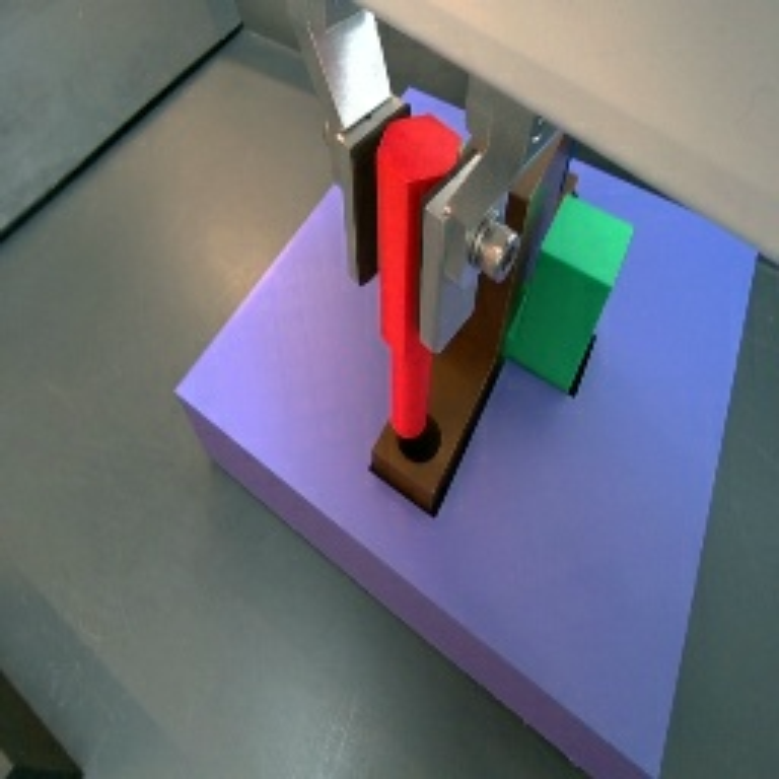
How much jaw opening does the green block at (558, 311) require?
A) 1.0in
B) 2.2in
A
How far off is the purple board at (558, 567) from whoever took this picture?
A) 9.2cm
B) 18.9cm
B
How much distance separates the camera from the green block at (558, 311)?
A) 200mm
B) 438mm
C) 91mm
A
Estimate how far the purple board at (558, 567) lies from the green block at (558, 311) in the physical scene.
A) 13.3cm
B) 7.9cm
B
